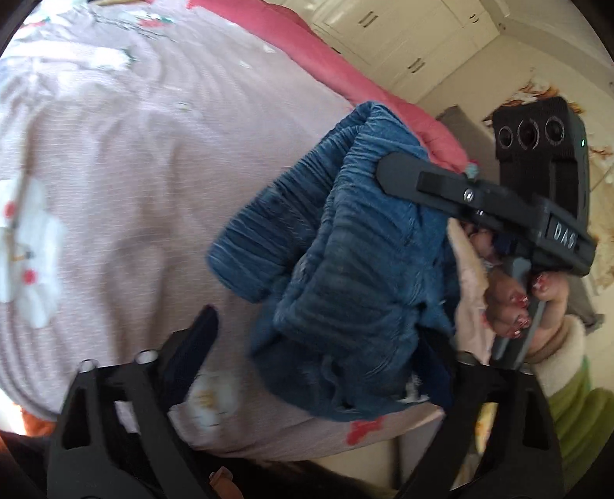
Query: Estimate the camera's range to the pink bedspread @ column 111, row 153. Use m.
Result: 0.11
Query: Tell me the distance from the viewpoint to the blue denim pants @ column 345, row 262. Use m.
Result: 0.08
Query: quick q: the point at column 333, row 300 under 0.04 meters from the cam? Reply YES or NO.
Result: NO
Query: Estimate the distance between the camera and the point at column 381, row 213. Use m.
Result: 0.08
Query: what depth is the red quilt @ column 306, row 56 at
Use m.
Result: 0.51
